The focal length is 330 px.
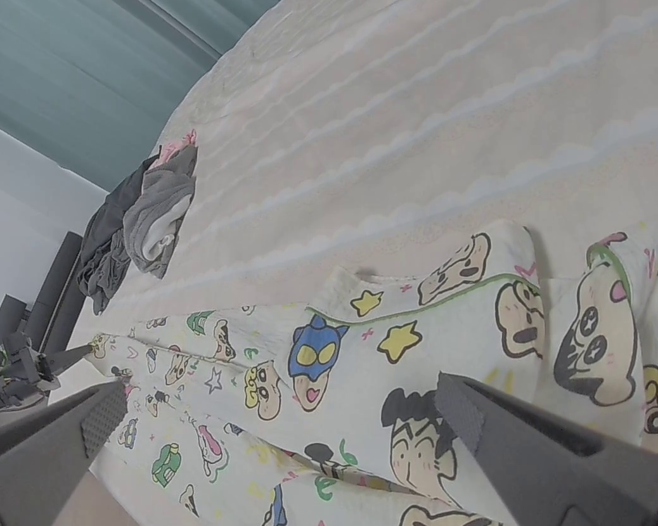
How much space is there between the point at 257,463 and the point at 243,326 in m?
0.125

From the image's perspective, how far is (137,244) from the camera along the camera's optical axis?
0.511 meters

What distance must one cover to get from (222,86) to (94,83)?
4.172 feet

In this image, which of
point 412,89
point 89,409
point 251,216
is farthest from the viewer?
point 251,216

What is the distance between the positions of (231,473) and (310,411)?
11.0 cm

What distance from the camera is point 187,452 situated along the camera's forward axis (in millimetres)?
269

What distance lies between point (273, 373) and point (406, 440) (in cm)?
10.2

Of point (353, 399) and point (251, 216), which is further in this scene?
point (251, 216)

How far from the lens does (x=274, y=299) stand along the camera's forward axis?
29.8cm

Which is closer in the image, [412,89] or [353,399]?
[353,399]

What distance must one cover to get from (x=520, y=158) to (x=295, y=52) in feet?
1.708

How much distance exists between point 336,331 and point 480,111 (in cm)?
19.0

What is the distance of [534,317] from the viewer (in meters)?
0.133

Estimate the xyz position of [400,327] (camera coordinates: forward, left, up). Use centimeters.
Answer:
(17.0, -3.7, -3.3)

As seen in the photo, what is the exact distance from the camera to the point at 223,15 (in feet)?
4.031

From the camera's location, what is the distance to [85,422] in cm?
6.3

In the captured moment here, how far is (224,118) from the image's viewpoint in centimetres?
65.5

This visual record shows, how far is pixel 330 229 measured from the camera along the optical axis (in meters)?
0.287

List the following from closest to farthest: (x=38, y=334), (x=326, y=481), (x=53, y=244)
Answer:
1. (x=326, y=481)
2. (x=38, y=334)
3. (x=53, y=244)

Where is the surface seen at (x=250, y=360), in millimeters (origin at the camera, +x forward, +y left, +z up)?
(255, 61, -79)

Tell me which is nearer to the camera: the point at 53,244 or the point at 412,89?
the point at 412,89

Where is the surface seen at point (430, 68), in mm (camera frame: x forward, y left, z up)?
(280, -103, 181)

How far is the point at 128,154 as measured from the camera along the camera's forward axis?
194.4 centimetres
